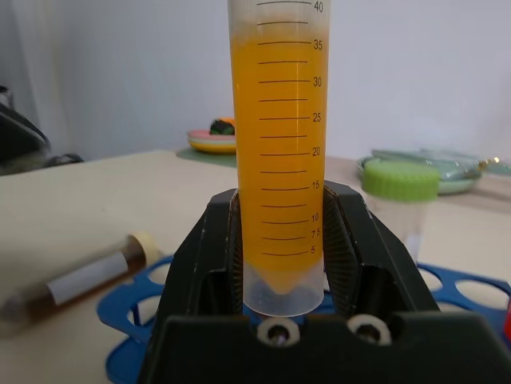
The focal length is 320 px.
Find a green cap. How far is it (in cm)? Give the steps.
Position in the image: (391, 180)
Endpoints: (363, 177), (438, 185)
Apparent size = √((438 - 363)² + (185 - 177)²) = 75 px
Actual size ≈ 3.4 cm
Depth = focal length × actual size / apparent size = 320 × 3.4 / 75 = 14.5 cm
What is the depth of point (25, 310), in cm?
20.1
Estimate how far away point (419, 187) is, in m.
0.14
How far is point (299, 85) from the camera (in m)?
0.09
